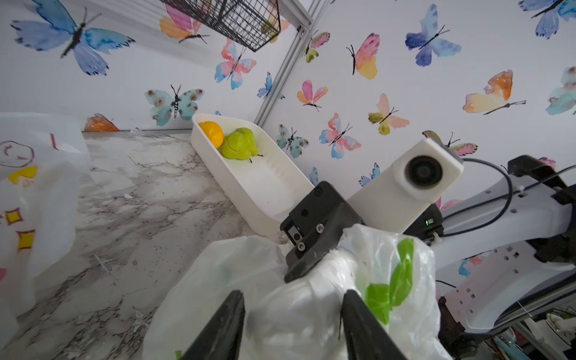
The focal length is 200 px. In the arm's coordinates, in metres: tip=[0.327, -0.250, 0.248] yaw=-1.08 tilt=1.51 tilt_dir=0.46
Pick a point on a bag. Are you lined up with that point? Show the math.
Bag: pixel (55, 146)
Going straight down, the gripper lands at: (290, 297)
Error right in the picture ~ -0.283 m
Error up in the picture ~ 0.216 m
Picture right, in the arm's axes = (cos(yaw), sin(yaw)) = (cos(-1.08), sin(-1.08)) = (0.471, -0.882)
Picture up, in the arm's axes = (-sin(yaw), cos(yaw)) = (0.882, 0.471)
Move = error right * picture right + error up * picture up = -0.283 * (0.471, -0.882) + 0.216 * (0.882, 0.471) = (0.057, 0.351) m
New position = tip + move = (0.327, -0.250) + (0.057, 0.351) = (0.384, 0.101) m
Length of the move = sqrt(0.057**2 + 0.351**2) = 0.356 m
Lined up (within 0.02 m)? 0.356 >= 0.02, so no
